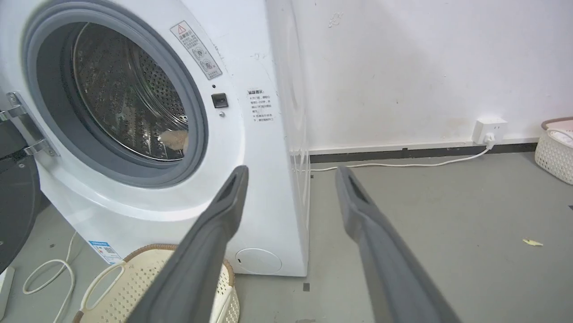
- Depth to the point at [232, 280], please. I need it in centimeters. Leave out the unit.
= 43.4
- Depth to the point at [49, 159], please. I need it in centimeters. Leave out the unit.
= 45.2
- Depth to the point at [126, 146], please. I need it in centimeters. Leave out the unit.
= 52.5
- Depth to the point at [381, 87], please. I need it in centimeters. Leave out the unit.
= 77.5
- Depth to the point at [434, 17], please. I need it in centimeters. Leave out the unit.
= 64.4
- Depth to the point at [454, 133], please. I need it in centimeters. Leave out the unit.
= 83.1
